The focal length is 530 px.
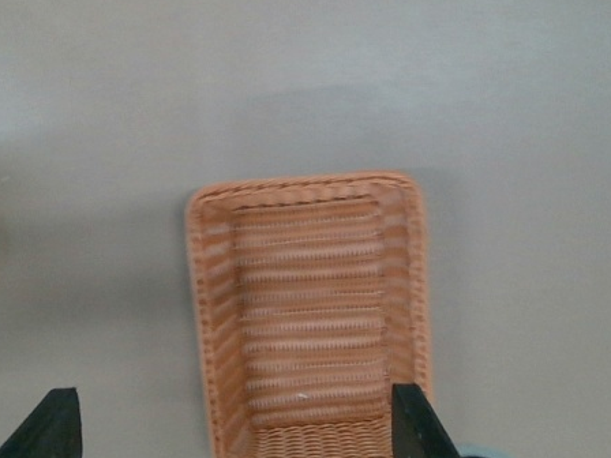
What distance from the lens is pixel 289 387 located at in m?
0.64

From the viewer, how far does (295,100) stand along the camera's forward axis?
1.894ft

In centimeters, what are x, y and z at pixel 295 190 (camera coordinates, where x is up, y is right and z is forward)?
(4.2, -1.2, 56.2)

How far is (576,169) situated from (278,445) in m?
0.46

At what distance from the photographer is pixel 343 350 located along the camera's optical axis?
2.062 ft

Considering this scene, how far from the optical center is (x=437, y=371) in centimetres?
63.5

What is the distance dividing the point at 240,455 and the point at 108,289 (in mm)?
248

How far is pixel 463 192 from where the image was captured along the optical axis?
0.59m

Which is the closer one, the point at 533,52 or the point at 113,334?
the point at 533,52

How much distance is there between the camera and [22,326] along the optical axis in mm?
632

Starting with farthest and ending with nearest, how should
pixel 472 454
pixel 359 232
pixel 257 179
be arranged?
pixel 472 454
pixel 359 232
pixel 257 179

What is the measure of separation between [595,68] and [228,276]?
1.494 ft

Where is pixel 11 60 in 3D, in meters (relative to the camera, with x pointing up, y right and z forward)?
(0.193, -0.336, 0.571)

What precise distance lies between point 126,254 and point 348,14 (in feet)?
1.22

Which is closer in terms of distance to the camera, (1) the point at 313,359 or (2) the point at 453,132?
(2) the point at 453,132

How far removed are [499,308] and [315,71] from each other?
0.34 m

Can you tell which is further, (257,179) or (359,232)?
(359,232)

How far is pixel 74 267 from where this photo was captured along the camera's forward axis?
24.29 inches

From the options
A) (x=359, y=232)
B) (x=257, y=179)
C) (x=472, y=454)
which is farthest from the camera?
(x=472, y=454)

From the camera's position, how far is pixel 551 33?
1.836 feet

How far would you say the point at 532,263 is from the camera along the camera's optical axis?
0.61 meters

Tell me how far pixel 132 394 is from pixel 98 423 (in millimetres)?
61

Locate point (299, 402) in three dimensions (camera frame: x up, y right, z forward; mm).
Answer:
(-208, -8, 643)
